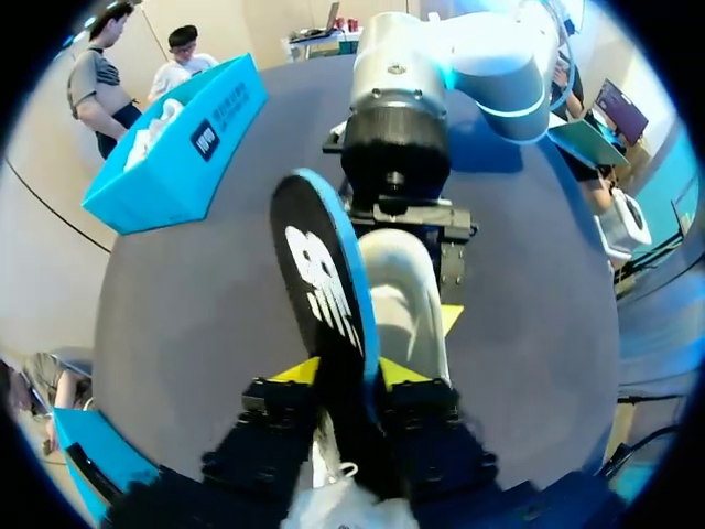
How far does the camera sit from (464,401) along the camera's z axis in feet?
0.586

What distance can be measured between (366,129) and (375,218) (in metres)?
0.068

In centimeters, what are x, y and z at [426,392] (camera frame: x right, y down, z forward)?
(2.8, 4.6, 7.5)

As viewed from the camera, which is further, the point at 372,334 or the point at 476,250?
the point at 476,250

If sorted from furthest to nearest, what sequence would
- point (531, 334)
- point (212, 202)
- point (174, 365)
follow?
1. point (212, 202)
2. point (174, 365)
3. point (531, 334)

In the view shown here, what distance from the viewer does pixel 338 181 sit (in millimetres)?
287

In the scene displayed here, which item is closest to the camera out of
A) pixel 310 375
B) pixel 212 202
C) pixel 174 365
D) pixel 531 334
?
pixel 310 375

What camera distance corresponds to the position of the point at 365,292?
8.0 centimetres

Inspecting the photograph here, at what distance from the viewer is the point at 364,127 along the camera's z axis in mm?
117

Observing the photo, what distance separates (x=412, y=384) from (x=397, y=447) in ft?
0.102

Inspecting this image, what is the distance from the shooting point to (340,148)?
0.631 ft

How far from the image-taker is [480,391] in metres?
0.179

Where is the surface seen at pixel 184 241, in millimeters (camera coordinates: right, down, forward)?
(-250, -42, 285)

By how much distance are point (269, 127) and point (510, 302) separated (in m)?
0.472

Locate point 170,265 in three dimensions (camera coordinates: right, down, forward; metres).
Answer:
(-0.271, -0.007, 0.274)

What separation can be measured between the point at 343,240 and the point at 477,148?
1.137 ft

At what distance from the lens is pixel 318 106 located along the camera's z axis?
1.217 feet

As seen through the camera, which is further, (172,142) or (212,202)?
(212,202)

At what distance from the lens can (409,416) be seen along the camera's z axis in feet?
0.217

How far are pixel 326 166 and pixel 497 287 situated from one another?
264 mm

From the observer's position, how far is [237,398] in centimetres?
20.1

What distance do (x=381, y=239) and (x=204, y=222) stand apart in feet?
0.975

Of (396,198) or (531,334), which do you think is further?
(531,334)
